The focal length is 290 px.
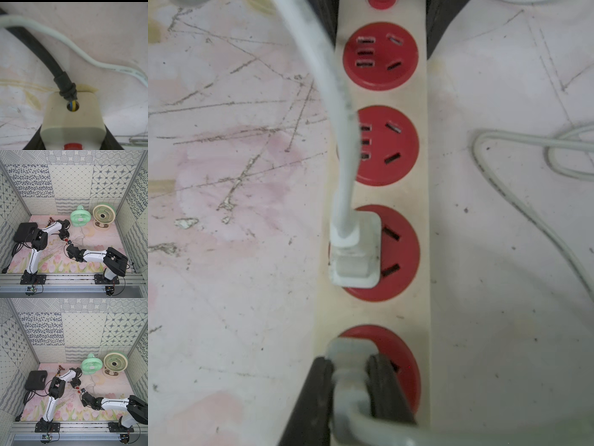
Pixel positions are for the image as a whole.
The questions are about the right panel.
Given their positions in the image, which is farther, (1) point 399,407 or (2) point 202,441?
(2) point 202,441

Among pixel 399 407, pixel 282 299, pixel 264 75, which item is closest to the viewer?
pixel 399 407

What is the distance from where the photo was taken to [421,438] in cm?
6.4

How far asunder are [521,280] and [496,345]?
0.032 metres

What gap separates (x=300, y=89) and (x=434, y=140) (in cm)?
8.5

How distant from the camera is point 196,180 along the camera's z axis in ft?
0.504

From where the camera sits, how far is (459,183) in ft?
0.523

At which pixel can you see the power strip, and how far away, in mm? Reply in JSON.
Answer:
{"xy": [384, 98], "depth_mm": 130}

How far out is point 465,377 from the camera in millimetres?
140

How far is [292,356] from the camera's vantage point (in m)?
0.138

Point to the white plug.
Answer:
(355, 249)

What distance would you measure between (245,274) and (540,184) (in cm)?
16.2

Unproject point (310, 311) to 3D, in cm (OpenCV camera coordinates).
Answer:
(-3.0, 4.1, 14.2)

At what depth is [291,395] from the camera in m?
0.134

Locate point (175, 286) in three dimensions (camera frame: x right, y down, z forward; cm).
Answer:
(-10.2, 3.1, 14.1)

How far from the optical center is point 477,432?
0.441 ft

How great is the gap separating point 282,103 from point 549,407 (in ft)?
0.648

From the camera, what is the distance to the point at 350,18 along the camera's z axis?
140 millimetres

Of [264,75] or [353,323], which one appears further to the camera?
[264,75]

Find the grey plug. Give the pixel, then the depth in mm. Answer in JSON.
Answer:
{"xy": [347, 348], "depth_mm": 97}
